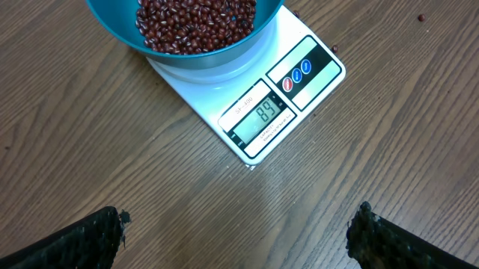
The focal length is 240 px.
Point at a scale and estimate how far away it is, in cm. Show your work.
Position in the image: (253, 96)
Opposite edges: (199, 115), (299, 20)
Size in pixels = √((299 − 199)² + (115 − 20)²) = 138 px
Real size ≈ 15.1 cm
Depth = focal length × real size / size in pixels = 240 × 15.1 / 138 = 26.3 cm
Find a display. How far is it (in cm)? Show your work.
Position in the image: (263, 113)
Opposite edges: (239, 137), (274, 103)
Size in pixels = √((274 − 239)² + (137 − 103)²) = 49 px
Real size ≈ 5.1 cm
Depth = focal length × real size / size in pixels = 240 × 5.1 / 49 = 25.0 cm
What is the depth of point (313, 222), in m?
0.26
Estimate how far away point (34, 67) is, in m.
0.28
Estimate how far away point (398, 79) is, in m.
0.28
